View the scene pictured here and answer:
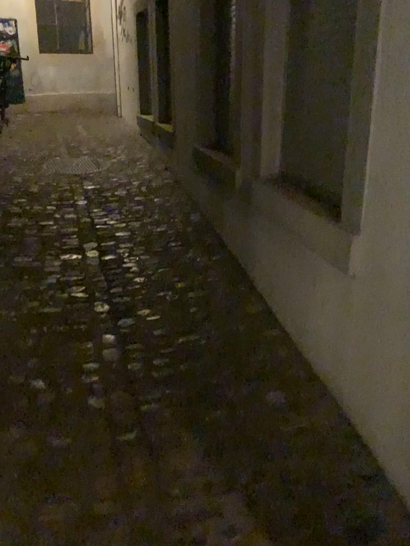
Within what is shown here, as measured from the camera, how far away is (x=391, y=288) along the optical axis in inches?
64.8

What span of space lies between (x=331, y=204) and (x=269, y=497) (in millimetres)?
1113

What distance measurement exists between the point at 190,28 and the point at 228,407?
9.62ft

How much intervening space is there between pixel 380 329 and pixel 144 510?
2.88 feet

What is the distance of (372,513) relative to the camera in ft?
5.34

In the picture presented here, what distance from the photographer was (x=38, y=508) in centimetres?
165

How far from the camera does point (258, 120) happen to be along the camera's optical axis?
293 centimetres

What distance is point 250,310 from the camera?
9.14 feet

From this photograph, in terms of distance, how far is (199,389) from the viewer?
2.20 m

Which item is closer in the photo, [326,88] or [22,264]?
[326,88]

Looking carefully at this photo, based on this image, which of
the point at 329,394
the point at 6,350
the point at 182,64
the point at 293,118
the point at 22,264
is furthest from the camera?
the point at 182,64

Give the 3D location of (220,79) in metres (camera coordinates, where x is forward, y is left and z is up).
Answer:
(3.85, -0.10, 1.29)

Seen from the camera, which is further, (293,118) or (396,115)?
(293,118)

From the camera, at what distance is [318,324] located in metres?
2.22

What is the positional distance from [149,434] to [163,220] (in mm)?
2299

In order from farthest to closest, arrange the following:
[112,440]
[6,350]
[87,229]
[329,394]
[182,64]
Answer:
[182,64] → [87,229] → [6,350] → [329,394] → [112,440]

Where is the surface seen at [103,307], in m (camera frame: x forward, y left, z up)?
(2.83, 0.50, -0.17)

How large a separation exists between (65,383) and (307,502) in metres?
1.04

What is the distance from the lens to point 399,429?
162 centimetres

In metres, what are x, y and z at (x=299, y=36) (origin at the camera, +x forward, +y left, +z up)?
(2.46, -0.40, 1.00)

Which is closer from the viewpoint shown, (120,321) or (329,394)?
(329,394)

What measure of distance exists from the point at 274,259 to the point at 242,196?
0.64 metres

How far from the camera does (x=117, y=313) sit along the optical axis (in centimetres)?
278
